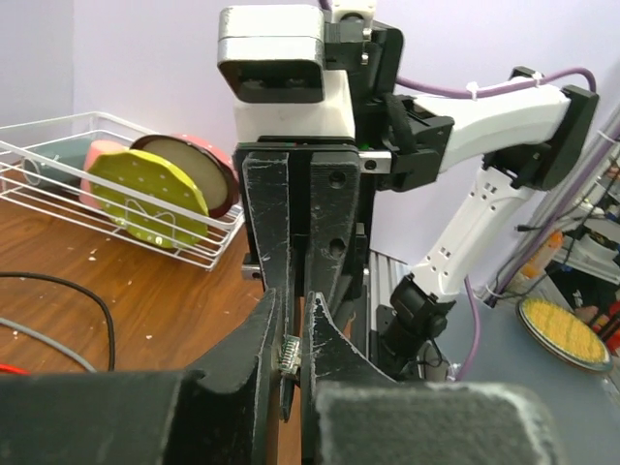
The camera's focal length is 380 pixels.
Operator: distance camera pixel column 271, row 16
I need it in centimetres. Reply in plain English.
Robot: As far as I can tell, pixel column 271, row 16 is 14.5 cm from the camera.
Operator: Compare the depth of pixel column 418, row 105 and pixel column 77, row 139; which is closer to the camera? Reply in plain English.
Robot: Of the two, pixel column 418, row 105 and pixel column 77, row 139, the one nearest the camera is pixel column 418, row 105.
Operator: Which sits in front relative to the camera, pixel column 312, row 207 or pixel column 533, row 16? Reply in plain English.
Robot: Of pixel column 312, row 207 and pixel column 533, row 16, the shallower in depth is pixel column 312, row 207.
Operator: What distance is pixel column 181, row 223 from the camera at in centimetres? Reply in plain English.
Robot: The distance between the lens and pixel column 181, row 223 is 59.4 cm.
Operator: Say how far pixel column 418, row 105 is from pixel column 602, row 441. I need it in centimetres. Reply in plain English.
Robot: The distance separating pixel column 418, row 105 and pixel column 602, row 441 is roughly 67.0 cm.
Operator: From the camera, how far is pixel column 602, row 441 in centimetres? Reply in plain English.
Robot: From the lens, pixel column 602, row 441 is about 62.5 cm away.
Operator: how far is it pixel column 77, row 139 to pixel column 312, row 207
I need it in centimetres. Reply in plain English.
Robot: As the crow flies, pixel column 77, row 139 to pixel column 312, row 207 is 69.6 cm.
